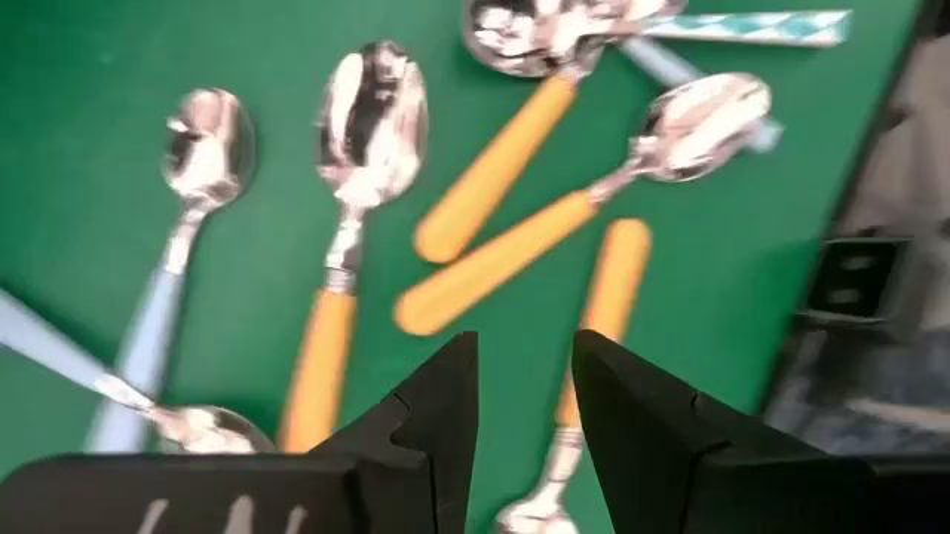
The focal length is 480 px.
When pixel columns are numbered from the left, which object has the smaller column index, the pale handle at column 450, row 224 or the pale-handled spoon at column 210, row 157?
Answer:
the pale-handled spoon
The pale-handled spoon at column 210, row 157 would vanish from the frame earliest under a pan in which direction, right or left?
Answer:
right
